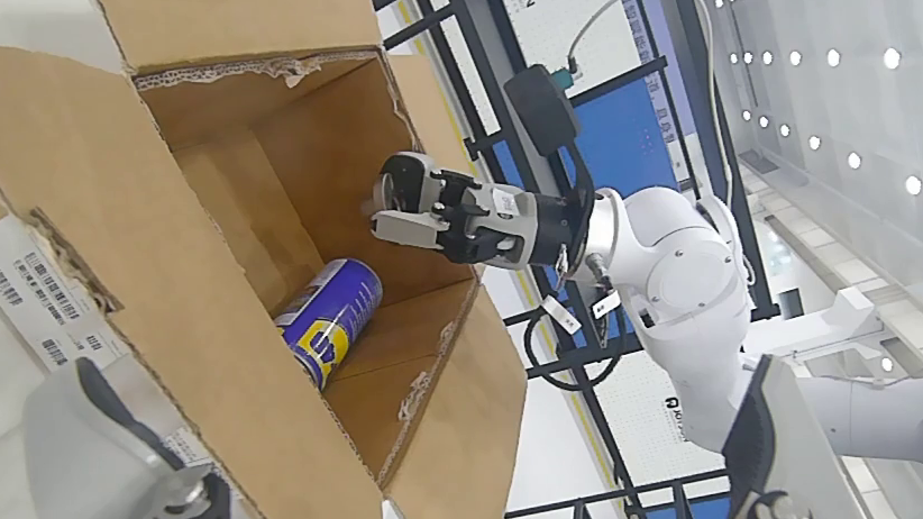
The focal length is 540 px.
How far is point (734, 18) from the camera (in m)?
5.48
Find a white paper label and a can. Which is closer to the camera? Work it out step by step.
White paper label: at (52, 311), depth ≈ 27.1 cm
Can: at (321, 324), depth ≈ 43.4 cm
Compare the depths: 27.1 < 43.4
Answer: white paper label
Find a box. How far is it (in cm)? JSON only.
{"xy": [272, 72], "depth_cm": 31.7}
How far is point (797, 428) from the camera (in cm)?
10.4
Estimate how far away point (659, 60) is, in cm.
279.4
